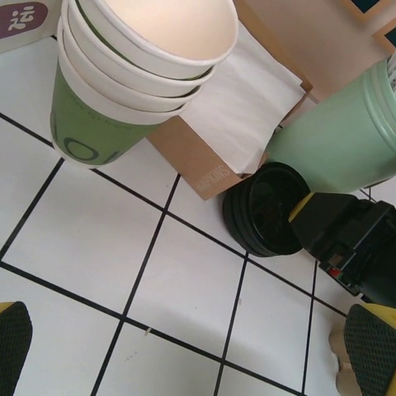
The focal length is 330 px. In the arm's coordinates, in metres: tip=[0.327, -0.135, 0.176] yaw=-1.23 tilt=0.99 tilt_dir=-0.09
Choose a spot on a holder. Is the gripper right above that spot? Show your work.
Holder: pixel (333, 141)
Spot straight below the gripper: (57, 329)
Error right in the picture ≈ 0.210 m
Error up in the picture ≈ 0.172 m
Picture right, in the arm's axes = (cos(yaw), sin(yaw)) = (cos(-1.23), sin(-1.23)) = (0.334, -0.942)
Picture up, in the arm's axes = (-sin(yaw), cos(yaw)) = (0.942, 0.334)
Move = error right × picture right + error up × picture up = 0.210 × (0.334, -0.942) + 0.172 × (0.942, 0.334) = (0.232, -0.140) m
Goal = tip + move = (0.327, -0.135) + (0.232, -0.140) = (0.559, -0.275) m
Distance to move = √(0.232² + (-0.140)²) = 0.271 m
Lined up (within 0.02 m)? 0.271 ≥ 0.02, so no
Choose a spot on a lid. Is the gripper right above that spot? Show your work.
Lid: pixel (263, 210)
Spot straight below the gripper: (57, 329)
Error right in the picture ≈ 0.175 m
Error up in the picture ≈ 0.113 m
Picture right, in the arm's axes = (cos(yaw), sin(yaw)) = (cos(-1.23), sin(-1.23)) = (0.334, -0.942)
Picture up, in the arm's axes = (-sin(yaw), cos(yaw)) = (0.942, 0.334)
Move = error right × picture right + error up × picture up = 0.175 × (0.334, -0.942) + 0.113 × (0.942, 0.334) = (0.165, -0.127) m
Goal = tip + move = (0.327, -0.135) + (0.165, -0.127) = (0.492, -0.262) m
Distance to move = √(0.165² + (-0.127)²) = 0.208 m
Lined up (within 0.02 m)? 0.208 ≥ 0.02, so no
